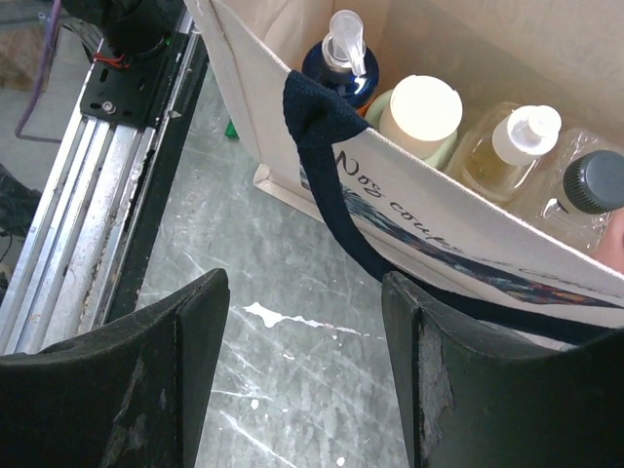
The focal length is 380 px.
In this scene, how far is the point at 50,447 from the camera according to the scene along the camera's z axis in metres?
0.05

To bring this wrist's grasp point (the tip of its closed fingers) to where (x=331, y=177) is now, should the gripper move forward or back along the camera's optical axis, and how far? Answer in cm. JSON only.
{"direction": "forward", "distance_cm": 3.5}

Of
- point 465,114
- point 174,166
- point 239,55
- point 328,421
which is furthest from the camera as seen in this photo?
point 174,166

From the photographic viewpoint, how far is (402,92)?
0.24 metres

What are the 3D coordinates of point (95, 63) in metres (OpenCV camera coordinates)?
(-0.237, -0.177, 0.401)

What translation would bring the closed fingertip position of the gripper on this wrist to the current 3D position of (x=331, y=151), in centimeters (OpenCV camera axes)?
(0.9, -5.1, 1.5)

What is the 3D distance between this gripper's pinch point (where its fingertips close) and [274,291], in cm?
23.3

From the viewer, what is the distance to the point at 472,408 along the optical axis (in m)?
0.07

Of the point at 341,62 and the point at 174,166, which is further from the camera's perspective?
the point at 174,166

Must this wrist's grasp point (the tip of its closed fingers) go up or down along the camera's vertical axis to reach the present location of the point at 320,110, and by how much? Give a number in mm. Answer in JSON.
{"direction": "up", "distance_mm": 62}

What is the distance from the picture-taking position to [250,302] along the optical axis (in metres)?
0.37

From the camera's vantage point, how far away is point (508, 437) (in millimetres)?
61

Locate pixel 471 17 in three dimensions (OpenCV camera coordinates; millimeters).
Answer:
(100, -140, 249)

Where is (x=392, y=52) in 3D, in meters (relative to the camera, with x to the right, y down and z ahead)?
(0.061, -0.150, 0.320)

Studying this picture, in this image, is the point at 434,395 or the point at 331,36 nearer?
the point at 434,395

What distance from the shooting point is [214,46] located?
17.8 centimetres

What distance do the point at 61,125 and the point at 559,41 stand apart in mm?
1425

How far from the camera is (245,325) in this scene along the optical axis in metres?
0.37

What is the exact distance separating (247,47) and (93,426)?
15.1cm

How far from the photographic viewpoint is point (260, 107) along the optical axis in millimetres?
219

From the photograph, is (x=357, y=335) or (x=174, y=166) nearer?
(x=357, y=335)

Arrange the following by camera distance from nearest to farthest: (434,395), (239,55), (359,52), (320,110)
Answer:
(434,395) → (320,110) → (239,55) → (359,52)

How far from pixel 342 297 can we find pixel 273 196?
0.12 meters

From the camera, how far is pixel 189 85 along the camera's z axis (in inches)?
16.38

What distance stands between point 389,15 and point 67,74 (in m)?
1.35

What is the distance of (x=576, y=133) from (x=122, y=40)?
1.301 feet

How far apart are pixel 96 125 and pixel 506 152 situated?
15.36 inches
